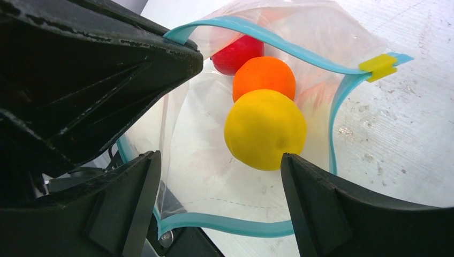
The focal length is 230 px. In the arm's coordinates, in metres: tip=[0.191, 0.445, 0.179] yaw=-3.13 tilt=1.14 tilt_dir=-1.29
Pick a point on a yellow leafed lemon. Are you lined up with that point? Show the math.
Yellow leafed lemon: at (265, 128)
Spot straight below the gripper: (259, 161)
Gap right in the image ≈ 0.011 m
Gap up in the image ≈ 0.026 m
Image right, in the arm's axes = (cos(yaw), sin(yaw)) = (cos(-3.13), sin(-3.13)) = (-1.000, -0.012)
Image up, in the arm's axes = (-sin(yaw), cos(yaw)) = (0.012, -1.000)
Move = gap right × image right + gap up × image up = 0.011 × (-1.000, -0.012) + 0.026 × (0.012, -1.000) = (-0.011, -0.026) m
New position = tip + move = (0.191, 0.445) + (-0.011, -0.026) = (0.180, 0.419) m
Length of the move = √((-0.011)² + (-0.026)²) = 0.028 m
Lined up (within 0.02 m)? 0.028 ≥ 0.02, so no
